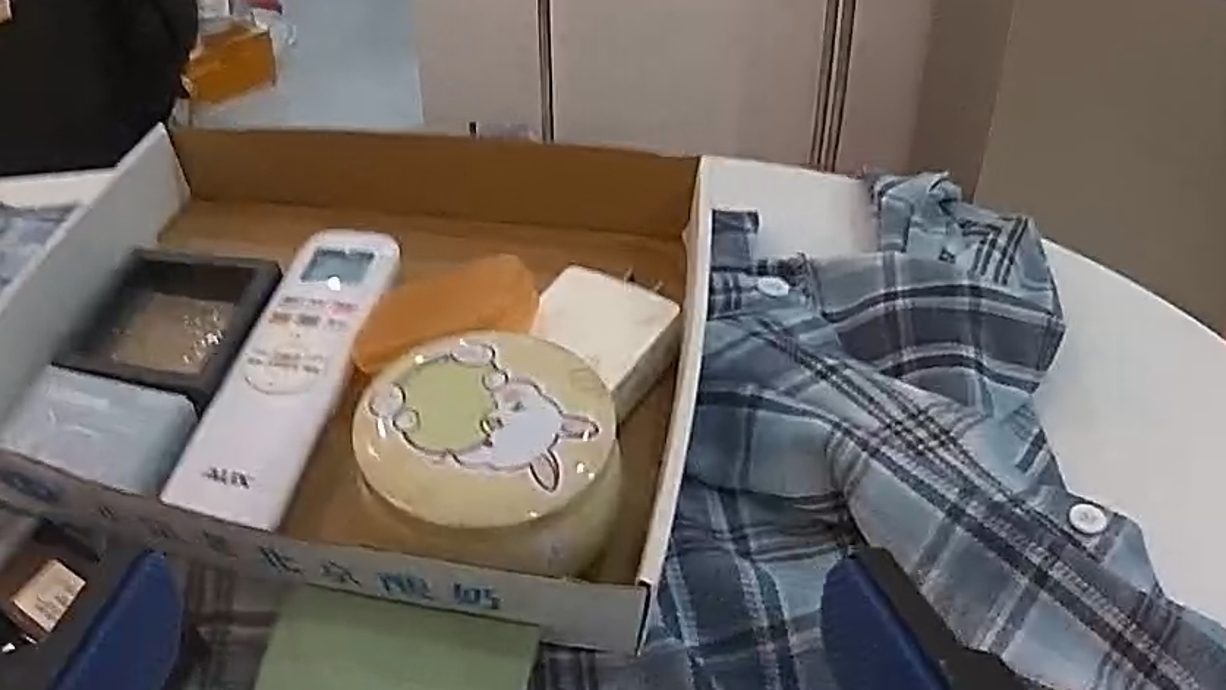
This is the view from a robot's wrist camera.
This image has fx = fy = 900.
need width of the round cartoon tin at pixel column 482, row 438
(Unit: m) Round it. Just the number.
0.07
